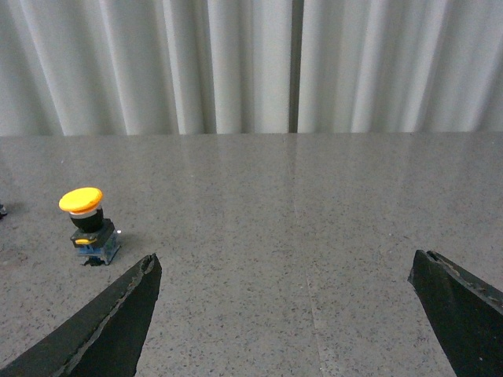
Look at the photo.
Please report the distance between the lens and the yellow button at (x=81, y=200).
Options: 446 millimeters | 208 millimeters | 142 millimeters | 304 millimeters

304 millimeters

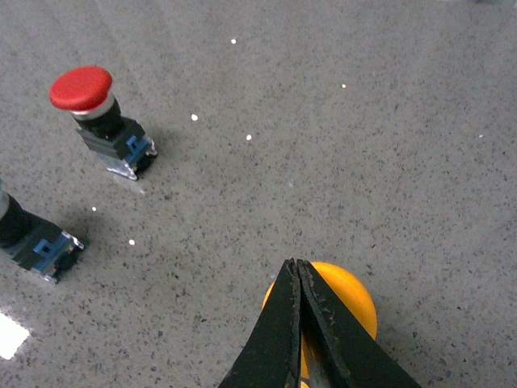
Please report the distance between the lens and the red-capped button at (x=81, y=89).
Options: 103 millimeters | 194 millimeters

194 millimeters

